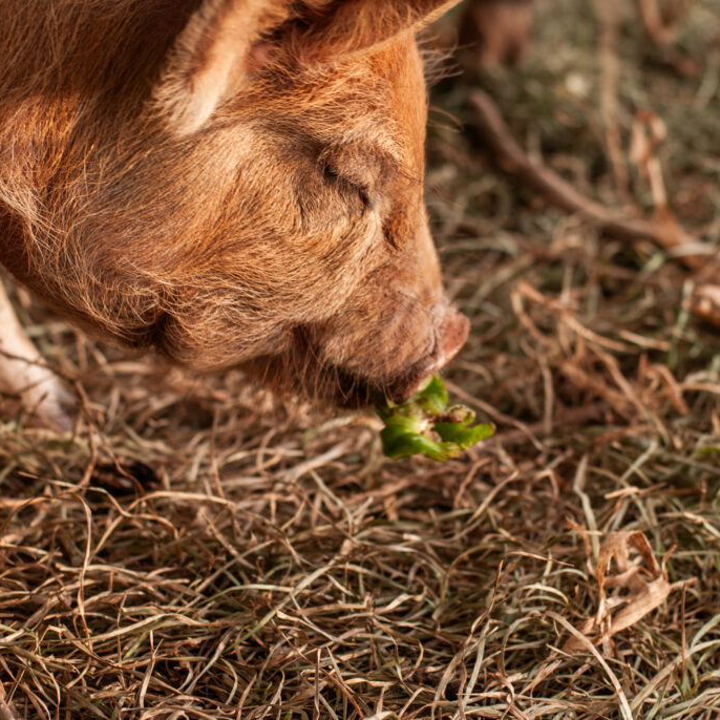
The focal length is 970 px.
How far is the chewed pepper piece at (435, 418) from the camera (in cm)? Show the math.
Endpoints: (383, 454), (472, 410)
Physical size ≈ 20.3 cm
Size in pixels = sqrt((472 - 383)^2 + (454 - 410)^2) = 99 px
Depth = focal length * physical size / size in pixels = 970 * 20.3 / 99 = 198.9 cm
